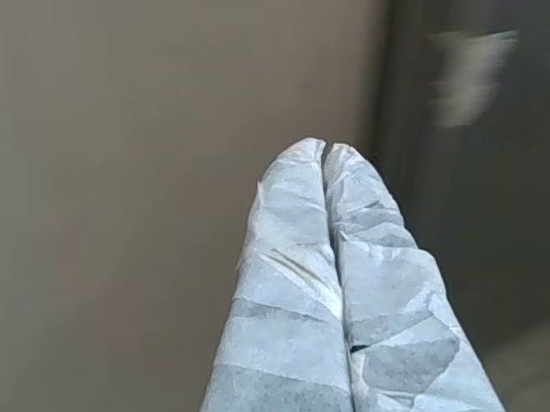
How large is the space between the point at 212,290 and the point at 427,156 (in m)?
0.28

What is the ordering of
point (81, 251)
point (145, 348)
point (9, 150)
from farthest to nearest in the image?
point (145, 348), point (81, 251), point (9, 150)

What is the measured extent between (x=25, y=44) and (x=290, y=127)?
0.26 meters

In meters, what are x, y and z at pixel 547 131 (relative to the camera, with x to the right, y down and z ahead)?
(0.284, -0.079, 0.686)

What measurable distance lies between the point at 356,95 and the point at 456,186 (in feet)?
0.46

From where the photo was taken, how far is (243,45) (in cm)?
51.9

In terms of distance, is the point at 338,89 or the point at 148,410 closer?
the point at 338,89

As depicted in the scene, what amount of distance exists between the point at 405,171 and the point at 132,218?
0.29 meters

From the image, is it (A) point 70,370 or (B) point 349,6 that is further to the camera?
(A) point 70,370

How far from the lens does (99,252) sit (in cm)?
60.0

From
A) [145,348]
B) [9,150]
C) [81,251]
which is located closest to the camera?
[9,150]

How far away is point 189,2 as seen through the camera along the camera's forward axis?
469mm

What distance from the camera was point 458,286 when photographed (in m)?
0.85

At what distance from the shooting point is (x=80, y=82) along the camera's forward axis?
0.47 m

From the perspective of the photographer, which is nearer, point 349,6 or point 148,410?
point 349,6

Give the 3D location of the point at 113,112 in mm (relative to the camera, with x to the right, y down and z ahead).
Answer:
(-126, -73, 501)

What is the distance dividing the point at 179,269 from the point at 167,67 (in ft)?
0.81

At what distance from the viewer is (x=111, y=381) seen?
2.482 feet

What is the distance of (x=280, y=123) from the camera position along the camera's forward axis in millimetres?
603

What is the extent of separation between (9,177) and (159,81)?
13.6cm

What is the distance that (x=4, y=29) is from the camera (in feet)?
1.36

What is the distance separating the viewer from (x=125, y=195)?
56.7 cm

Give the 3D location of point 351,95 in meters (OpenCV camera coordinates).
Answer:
(0.072, -0.107, 0.628)
